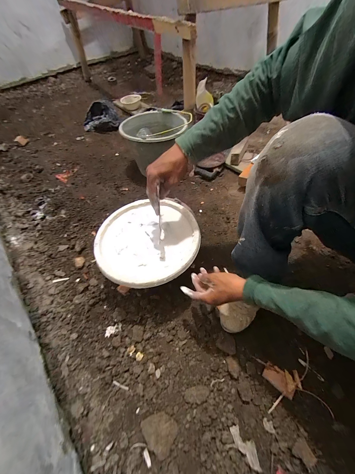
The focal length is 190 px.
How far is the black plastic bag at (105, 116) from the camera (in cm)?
128.9
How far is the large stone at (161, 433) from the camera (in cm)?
42.3
